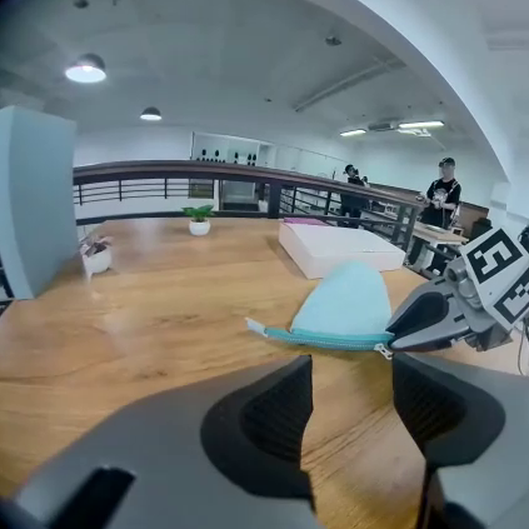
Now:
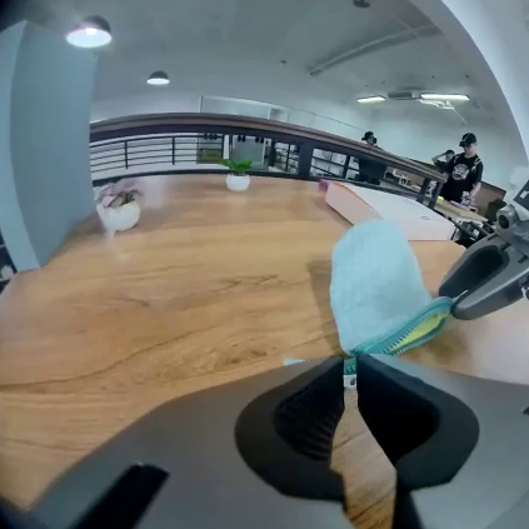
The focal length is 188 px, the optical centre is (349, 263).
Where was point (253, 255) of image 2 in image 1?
[189, 299]
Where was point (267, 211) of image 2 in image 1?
[218, 256]
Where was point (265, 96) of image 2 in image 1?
[253, 133]
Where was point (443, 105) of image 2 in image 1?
[420, 133]
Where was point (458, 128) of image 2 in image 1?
[437, 153]
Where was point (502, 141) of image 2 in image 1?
[480, 161]
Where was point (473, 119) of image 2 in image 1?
[450, 143]
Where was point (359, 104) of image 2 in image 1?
[342, 137]
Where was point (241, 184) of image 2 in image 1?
[202, 229]
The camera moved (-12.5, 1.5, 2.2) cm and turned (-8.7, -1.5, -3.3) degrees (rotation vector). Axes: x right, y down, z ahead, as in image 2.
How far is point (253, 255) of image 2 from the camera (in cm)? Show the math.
In image 1: (189, 299)
Lens distortion: too large to triangulate
Depth by eye ≈ 24.1 cm
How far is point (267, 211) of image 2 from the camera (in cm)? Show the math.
In image 1: (218, 256)
Lens distortion: too large to triangulate
Depth by eye ≈ 38.3 cm
